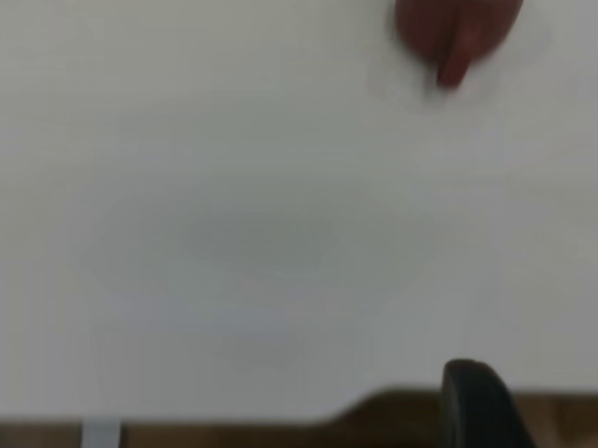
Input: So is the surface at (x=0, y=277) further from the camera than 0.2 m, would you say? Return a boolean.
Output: True
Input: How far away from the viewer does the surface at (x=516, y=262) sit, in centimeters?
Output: 50.2 cm, roughly.
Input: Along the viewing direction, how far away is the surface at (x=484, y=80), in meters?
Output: Somewhere near 0.568 m.
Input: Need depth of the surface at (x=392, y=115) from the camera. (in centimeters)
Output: 54.6 cm from the camera.
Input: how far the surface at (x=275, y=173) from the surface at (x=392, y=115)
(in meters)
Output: Somewhere around 0.105 m.
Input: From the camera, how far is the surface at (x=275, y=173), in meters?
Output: Estimated at 0.516 m.
